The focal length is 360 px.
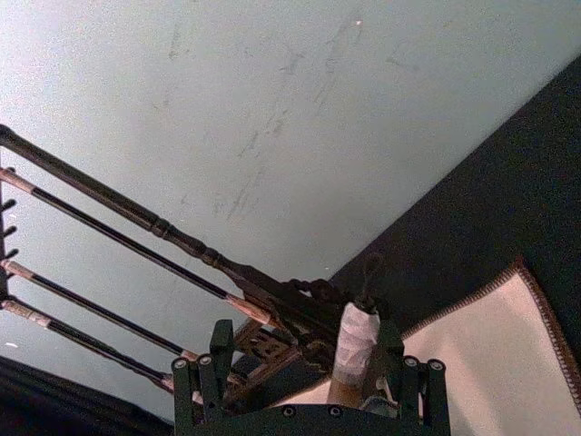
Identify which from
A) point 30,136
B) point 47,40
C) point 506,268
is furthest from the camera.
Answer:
point 30,136

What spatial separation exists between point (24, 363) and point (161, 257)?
96.2cm

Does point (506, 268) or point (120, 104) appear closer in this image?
point (506, 268)

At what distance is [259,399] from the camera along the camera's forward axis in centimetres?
46.8

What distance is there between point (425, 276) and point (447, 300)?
40mm

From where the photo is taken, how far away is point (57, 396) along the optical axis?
91.7 cm

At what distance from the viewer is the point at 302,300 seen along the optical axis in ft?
0.913

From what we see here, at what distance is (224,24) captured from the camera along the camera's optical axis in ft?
1.021

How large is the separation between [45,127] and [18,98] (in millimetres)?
38

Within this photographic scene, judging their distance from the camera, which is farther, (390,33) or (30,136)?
(30,136)

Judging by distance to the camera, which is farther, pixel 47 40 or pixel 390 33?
pixel 47 40

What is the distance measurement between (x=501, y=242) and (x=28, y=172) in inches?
21.76

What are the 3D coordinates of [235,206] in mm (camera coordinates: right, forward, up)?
(-66, 444, 15)

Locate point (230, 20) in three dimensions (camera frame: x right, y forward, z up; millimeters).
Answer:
(-51, 308, 172)

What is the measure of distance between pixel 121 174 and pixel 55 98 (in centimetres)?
10.7

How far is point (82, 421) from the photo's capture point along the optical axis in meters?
0.916

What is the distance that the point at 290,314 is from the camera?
26.8cm

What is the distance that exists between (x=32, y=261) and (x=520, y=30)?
2.453 ft

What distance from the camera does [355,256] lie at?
44.9cm

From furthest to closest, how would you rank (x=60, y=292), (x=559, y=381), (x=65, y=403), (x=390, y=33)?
(x=65, y=403)
(x=60, y=292)
(x=390, y=33)
(x=559, y=381)

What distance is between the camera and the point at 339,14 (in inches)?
11.40

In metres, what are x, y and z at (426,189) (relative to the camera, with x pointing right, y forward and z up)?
(0.145, 0.375, 0.030)

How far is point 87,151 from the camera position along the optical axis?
0.433 metres
